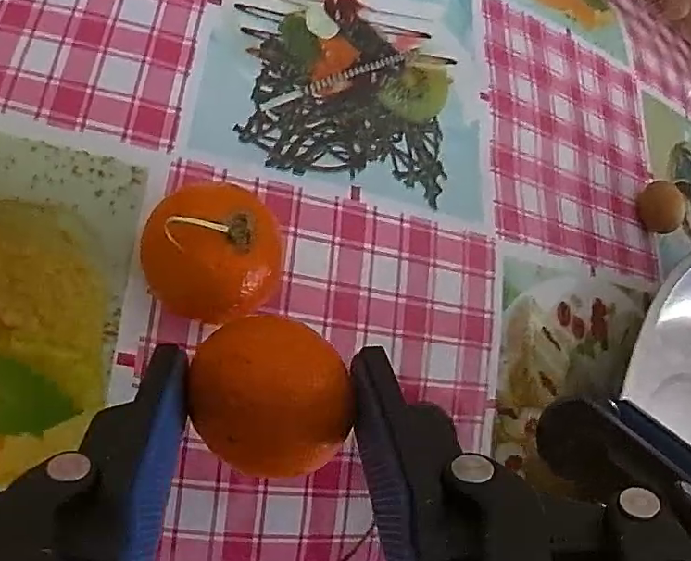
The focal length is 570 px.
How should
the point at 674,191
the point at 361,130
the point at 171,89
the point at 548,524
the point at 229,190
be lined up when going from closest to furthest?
the point at 548,524
the point at 229,190
the point at 171,89
the point at 361,130
the point at 674,191

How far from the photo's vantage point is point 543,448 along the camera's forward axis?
159 millimetres

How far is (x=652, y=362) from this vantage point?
0.256m

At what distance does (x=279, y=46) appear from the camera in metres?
0.188

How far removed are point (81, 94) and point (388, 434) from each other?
132 millimetres

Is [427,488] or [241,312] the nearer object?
[427,488]

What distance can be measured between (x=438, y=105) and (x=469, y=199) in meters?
0.040

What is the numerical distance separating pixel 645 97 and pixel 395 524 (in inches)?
12.40

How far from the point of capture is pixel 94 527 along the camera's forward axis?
0.233 ft

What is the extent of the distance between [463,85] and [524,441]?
146mm

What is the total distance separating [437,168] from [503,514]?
0.510 feet

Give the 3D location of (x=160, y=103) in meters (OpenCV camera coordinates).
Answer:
(-0.057, -0.055, 0.164)

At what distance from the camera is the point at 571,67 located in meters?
0.268

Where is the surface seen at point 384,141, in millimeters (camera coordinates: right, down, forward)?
(15, -50, 202)

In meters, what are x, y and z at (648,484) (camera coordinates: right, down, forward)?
(0.078, 0.053, 0.124)

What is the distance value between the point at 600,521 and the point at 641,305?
213 millimetres

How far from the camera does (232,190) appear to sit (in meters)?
0.143

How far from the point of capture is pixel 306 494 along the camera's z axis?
16.5 cm

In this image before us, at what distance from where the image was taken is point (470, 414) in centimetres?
19.9

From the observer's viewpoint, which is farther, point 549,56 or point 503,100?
point 549,56

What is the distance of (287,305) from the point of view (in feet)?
0.568

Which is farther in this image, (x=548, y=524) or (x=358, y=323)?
(x=358, y=323)

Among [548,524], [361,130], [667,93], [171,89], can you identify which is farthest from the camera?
[667,93]
